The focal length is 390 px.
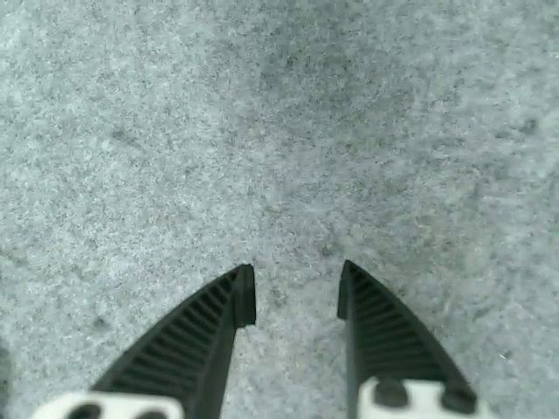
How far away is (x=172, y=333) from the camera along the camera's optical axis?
0.098 m

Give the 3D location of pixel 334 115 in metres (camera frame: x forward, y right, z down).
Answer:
(0.210, 0.030, -0.051)

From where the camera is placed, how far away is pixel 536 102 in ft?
0.665

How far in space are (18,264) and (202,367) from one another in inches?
7.83

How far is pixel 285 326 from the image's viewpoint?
231 millimetres

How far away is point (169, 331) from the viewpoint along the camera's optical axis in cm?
9.8

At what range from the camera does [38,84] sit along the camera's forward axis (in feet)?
0.709

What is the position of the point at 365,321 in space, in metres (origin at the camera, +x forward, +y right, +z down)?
(0.101, 0.022, 0.028)

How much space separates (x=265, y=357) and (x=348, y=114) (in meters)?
0.148

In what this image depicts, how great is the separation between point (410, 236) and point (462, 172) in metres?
0.044

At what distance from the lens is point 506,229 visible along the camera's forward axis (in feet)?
0.705

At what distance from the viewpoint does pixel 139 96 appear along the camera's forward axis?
21.4 cm

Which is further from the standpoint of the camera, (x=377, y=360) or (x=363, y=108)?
(x=363, y=108)

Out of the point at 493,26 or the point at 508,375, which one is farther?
the point at 508,375

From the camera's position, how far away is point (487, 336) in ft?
0.740

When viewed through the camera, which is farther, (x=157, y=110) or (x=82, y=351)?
(x=82, y=351)

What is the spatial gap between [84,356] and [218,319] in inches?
7.08

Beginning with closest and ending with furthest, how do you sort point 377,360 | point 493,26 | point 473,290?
point 377,360 → point 493,26 → point 473,290

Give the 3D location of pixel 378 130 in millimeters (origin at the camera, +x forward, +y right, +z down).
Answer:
(210, 53, -43)

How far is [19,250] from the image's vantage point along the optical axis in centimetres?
23.2

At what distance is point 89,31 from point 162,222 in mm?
108

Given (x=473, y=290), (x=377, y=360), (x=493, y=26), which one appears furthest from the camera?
(x=473, y=290)

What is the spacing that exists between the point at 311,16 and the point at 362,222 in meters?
0.111
